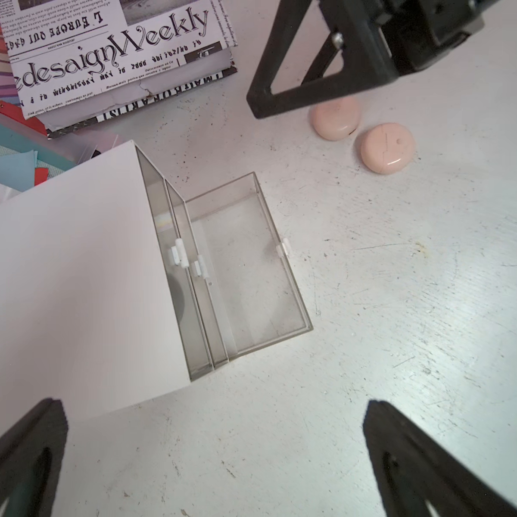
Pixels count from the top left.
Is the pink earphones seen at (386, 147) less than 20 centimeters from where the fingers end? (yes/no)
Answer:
no
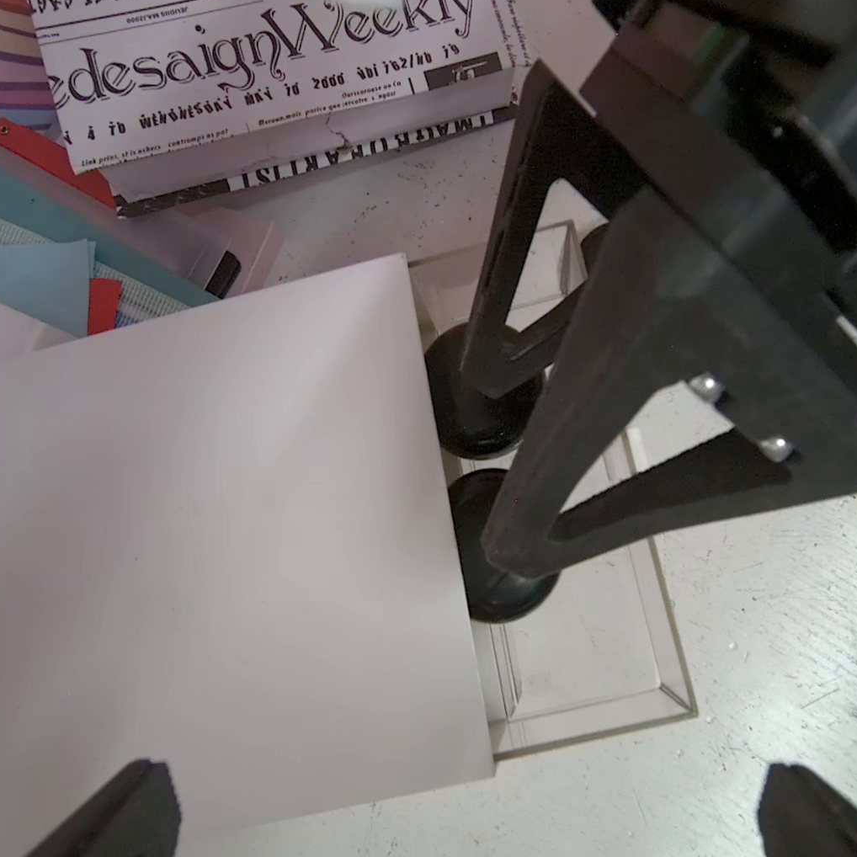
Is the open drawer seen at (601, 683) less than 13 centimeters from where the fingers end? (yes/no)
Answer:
no
